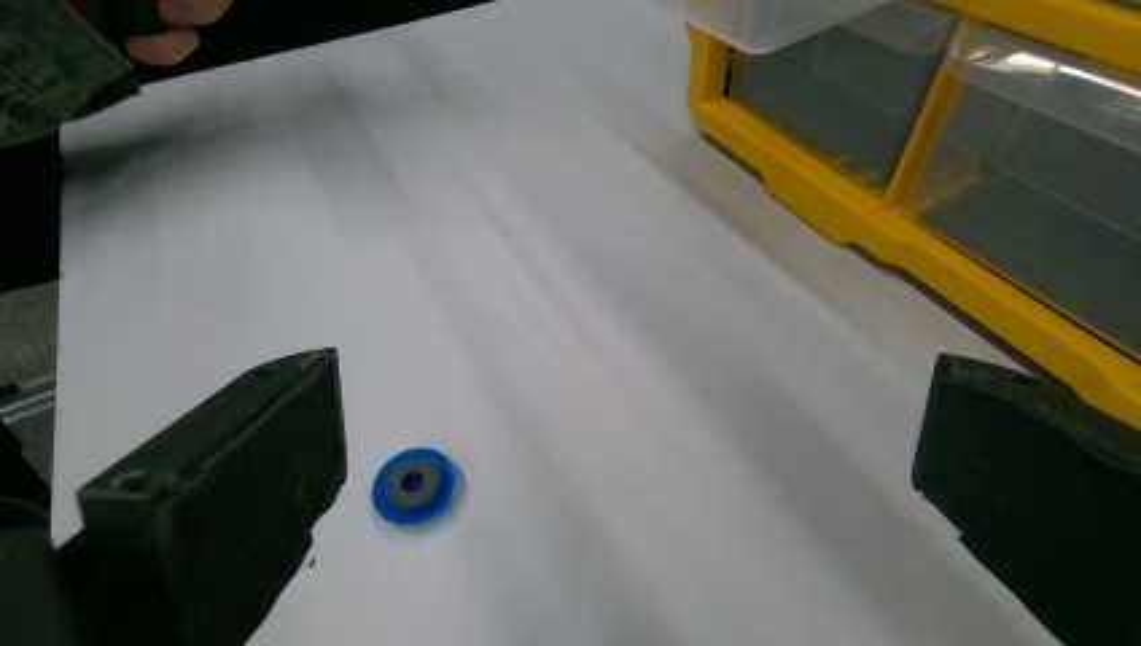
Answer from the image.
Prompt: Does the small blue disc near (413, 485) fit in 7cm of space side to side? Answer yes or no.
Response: Yes

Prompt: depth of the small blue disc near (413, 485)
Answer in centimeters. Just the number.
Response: 20.7

